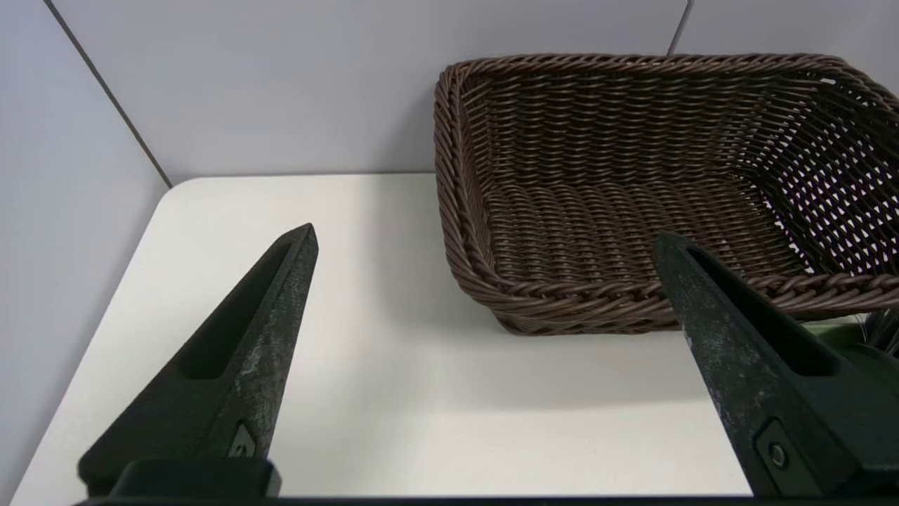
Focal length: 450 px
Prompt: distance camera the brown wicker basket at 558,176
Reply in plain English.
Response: Roughly 369 millimetres from the viewpoint.

